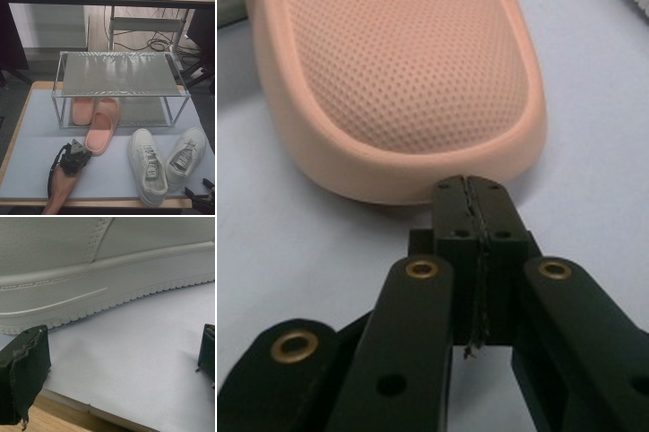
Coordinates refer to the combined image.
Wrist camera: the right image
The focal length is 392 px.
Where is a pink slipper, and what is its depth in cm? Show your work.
Pixel: (406, 82)
Endpoints: (268, 102), (543, 102)
Apparent size = 543 − 268 = 275 px
True size ≈ 7.8 cm
Distance from the camera = focal length × true size / apparent size = 392 × 7.8 / 275 = 11.1 cm
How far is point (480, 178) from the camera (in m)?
0.102
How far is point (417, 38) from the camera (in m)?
0.117
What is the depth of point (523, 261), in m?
0.079
